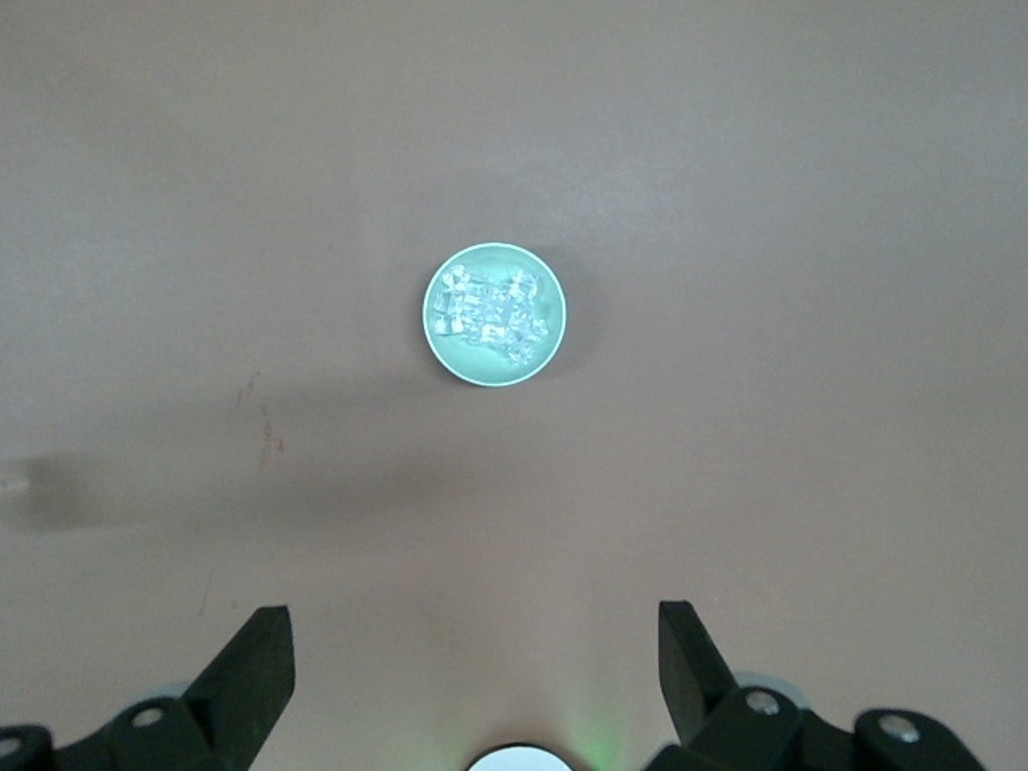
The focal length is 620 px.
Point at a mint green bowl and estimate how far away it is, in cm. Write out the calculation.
Location: (479, 365)
Endpoints: (423, 314), (566, 314)
Apparent size = 566 - 423 = 143 px
Real size ≈ 13.7 cm
Depth = focal length · real size / apparent size = 620 · 13.7 / 143 = 59.4 cm
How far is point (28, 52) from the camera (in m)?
0.572
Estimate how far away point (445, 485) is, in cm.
66.4
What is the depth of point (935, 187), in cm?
63.1
